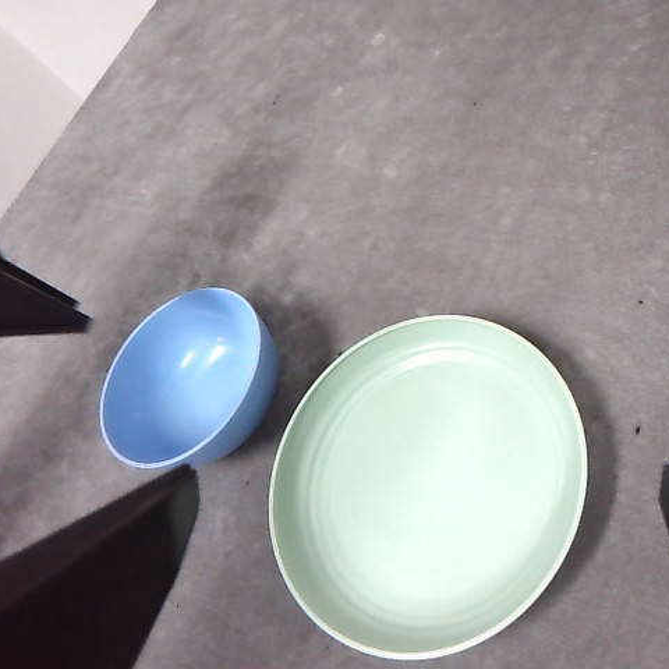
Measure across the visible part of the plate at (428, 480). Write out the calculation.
Physical size ≈ 19.0 cm
Edge pixels: (271, 487), (584, 487)
Size in the image = 584 − 271 = 313 px
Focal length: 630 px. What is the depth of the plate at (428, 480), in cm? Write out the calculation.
Distance from the camera = focal length × physical size ÷ size in the image = 630 × 19.0 ÷ 313 = 38.2 cm
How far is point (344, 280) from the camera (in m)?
0.492
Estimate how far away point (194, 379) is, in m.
0.489
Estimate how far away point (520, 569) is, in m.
0.341
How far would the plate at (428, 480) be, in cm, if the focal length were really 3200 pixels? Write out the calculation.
Distance from the camera = focal length × physical size ÷ size in the image = 3200 × 19.0 ÷ 313 = 194.2 cm
